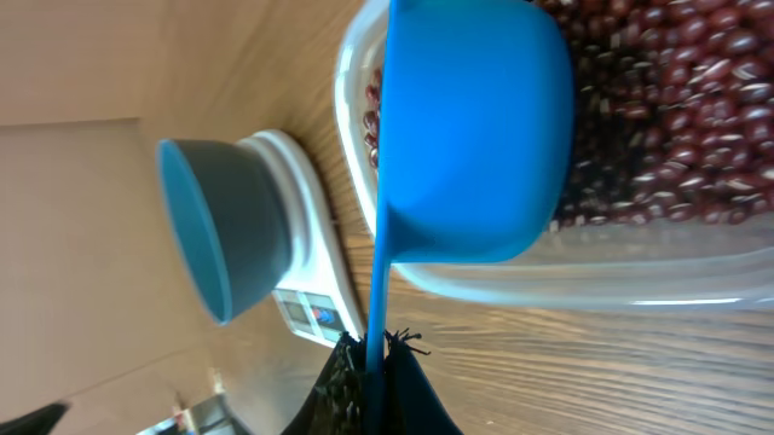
jaw alignment to the small blue plastic scoop: right: 1 in and up: 2 in
the blue bowl at pixel [221, 197] lateral side relative to the gripper: left
the blue bowl at pixel [221, 197] approach depth from fingertips: 7 in
